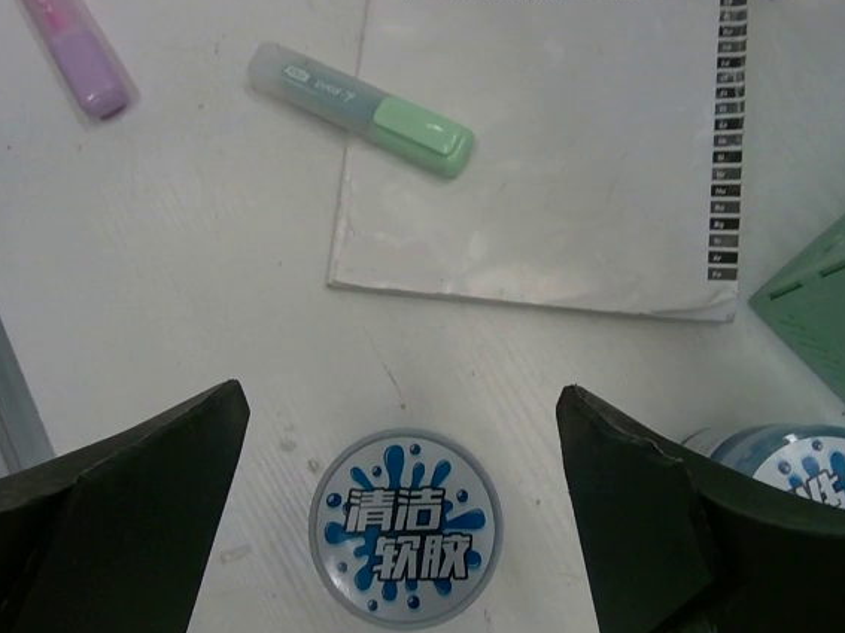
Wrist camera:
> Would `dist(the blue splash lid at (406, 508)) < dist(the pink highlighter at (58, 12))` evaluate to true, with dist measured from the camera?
yes
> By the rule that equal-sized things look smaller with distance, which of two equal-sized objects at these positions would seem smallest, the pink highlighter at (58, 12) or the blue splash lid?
the pink highlighter
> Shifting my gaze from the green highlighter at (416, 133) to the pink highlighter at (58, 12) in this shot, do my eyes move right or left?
left
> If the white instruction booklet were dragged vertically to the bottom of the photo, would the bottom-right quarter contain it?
yes
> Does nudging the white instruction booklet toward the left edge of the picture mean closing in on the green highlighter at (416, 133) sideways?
yes
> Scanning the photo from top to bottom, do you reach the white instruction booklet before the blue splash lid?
yes
